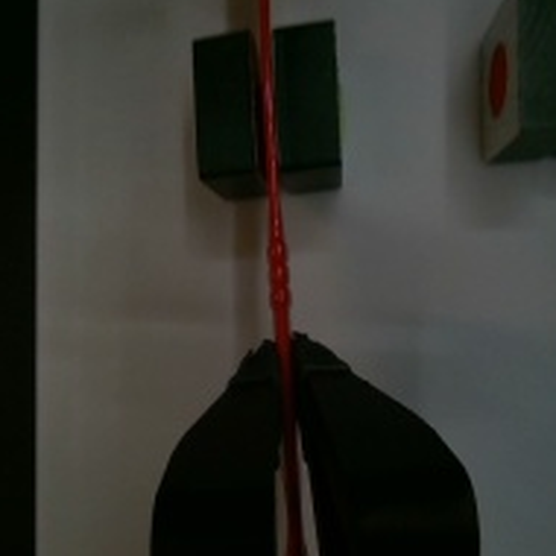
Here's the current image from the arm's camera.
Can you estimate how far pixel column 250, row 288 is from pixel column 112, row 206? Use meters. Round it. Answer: 0.07 meters
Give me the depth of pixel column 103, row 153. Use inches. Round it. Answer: 8 inches
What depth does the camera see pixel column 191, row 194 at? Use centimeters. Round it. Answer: 19 centimeters
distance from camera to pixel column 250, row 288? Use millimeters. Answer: 186 millimeters
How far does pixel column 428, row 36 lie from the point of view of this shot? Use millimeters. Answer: 177 millimeters
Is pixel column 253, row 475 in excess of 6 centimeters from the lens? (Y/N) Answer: Y
